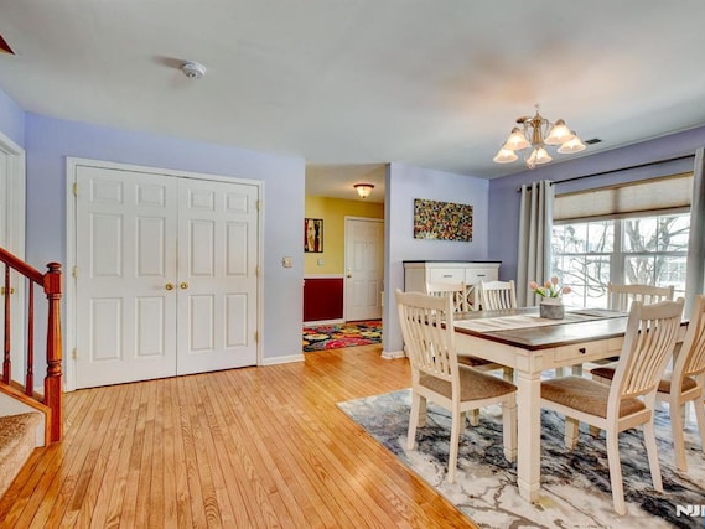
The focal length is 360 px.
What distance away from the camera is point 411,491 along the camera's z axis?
171 centimetres

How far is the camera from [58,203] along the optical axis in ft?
9.61

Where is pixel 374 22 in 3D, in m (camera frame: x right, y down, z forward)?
(0.11, -1.16, 1.71)

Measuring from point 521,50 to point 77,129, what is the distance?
3.37 metres

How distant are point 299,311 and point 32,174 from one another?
256 cm

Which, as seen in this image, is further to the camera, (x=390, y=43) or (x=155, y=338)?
(x=155, y=338)

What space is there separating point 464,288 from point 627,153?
2.25 meters

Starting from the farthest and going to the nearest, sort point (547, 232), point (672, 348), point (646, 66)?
point (547, 232) > point (646, 66) > point (672, 348)

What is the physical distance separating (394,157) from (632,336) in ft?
9.65

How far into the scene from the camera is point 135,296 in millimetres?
3207

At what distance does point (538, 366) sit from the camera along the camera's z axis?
1622 millimetres

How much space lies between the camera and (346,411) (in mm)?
2604

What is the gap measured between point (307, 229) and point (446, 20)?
183 inches

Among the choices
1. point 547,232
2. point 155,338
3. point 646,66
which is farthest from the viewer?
point 547,232

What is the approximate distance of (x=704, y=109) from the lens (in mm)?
2610

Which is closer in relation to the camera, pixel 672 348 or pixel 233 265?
pixel 672 348

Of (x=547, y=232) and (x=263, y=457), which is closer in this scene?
(x=263, y=457)

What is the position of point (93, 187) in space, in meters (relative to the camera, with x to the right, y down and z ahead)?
(-2.20, -0.65, 3.04)

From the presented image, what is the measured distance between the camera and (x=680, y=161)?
3.05m

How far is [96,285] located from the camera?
3072 millimetres

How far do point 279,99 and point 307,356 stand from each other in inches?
110

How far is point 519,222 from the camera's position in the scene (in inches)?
170

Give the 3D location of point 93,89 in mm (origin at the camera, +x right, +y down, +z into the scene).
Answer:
(-1742, -1175, 2408)
